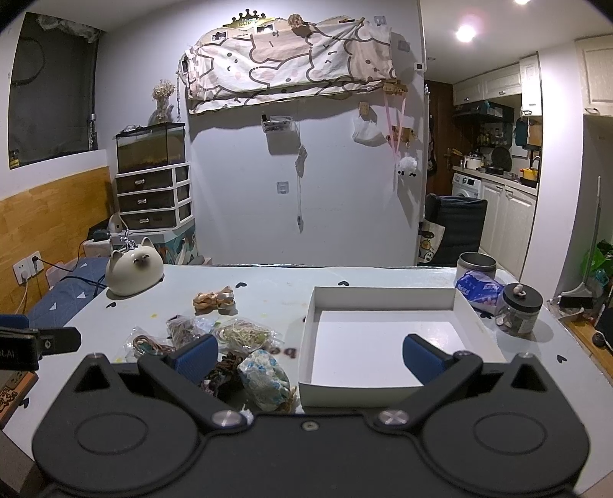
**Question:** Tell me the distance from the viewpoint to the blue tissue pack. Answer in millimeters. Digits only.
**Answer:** 565

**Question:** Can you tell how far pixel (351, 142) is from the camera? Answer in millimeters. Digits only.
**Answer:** 1194

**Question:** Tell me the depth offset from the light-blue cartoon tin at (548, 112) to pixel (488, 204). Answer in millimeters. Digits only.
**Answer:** Light-blue cartoon tin not found.

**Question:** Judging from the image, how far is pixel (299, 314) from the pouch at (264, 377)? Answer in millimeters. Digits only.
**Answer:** 244

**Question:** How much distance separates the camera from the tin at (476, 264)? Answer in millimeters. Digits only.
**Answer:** 683

